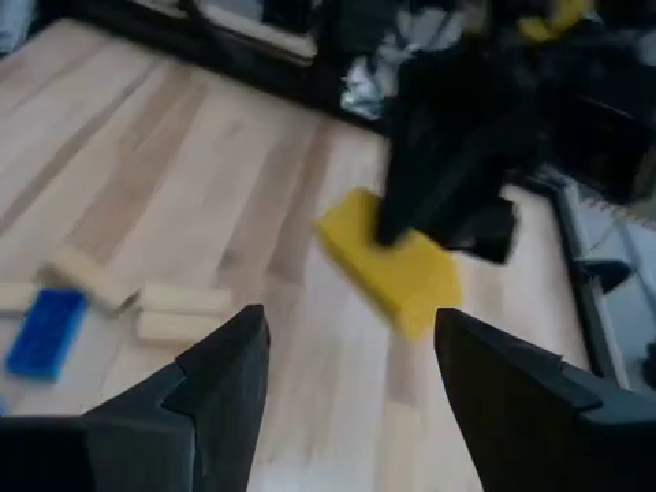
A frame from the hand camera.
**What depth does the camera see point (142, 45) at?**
I'd estimate 59.0 cm.

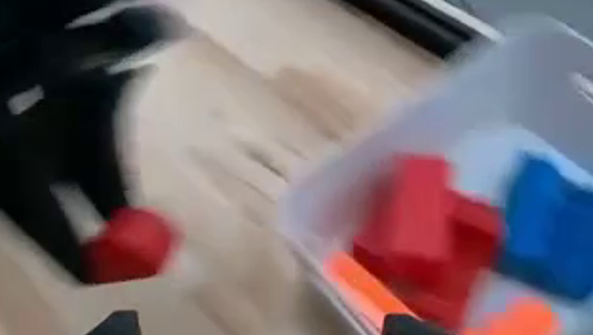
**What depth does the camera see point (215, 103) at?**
I'd estimate 46.6 cm.

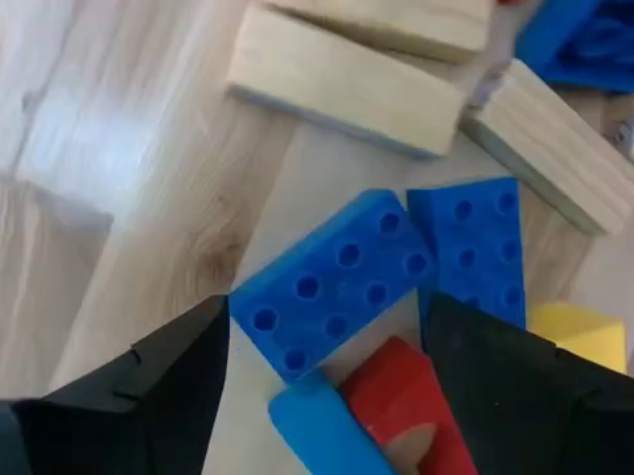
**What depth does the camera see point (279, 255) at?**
I'd estimate 14.8 cm.

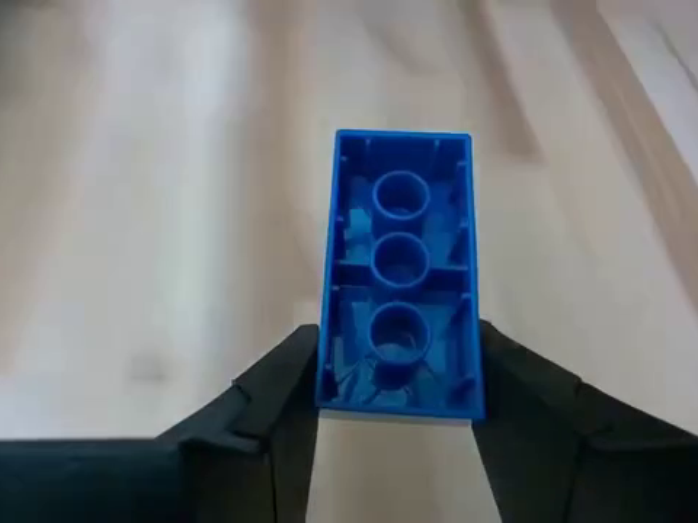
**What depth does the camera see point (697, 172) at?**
I'd estimate 27.5 cm.

